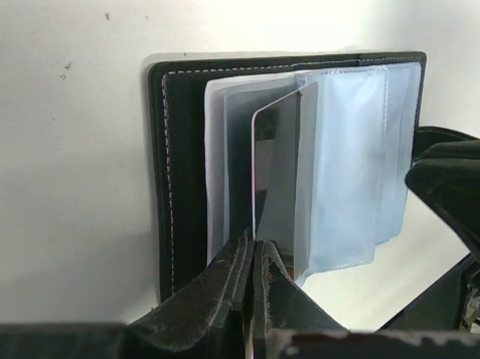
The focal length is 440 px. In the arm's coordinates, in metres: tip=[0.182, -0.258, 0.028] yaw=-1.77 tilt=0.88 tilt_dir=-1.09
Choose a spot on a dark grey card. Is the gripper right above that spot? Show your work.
Dark grey card: pixel (280, 165)
Going straight down, the gripper lands at: (216, 227)
Offset right in the picture ≈ 0.027 m
Offset up in the picture ≈ 0.021 m
Picture right, in the arm's axes = (cos(yaw), sin(yaw)) = (cos(-1.77), sin(-1.77)) = (-0.198, -0.980)
Picture up, in the arm's axes = (-sin(yaw), cos(yaw)) = (0.980, -0.198)
Move = offset right * picture right + offset up * picture up = 0.027 * (-0.198, -0.980) + 0.021 * (0.980, -0.198) = (0.015, -0.031) m
Target = tip + move = (0.182, -0.258) + (0.015, -0.031) = (0.197, -0.289) m
Length of the move = sqrt(0.015^2 + (-0.031)^2) = 0.034 m
Lined up (within 0.02 m)? 0.034 >= 0.02, so no
